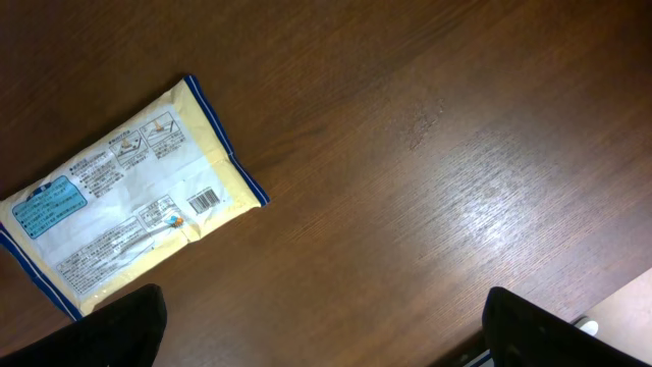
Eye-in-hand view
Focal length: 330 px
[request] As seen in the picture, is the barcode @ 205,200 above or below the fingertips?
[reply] above
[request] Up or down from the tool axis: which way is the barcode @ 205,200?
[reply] down
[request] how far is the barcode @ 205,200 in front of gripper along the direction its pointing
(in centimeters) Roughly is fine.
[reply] 20 centimeters
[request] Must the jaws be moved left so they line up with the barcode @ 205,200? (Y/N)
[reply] Y
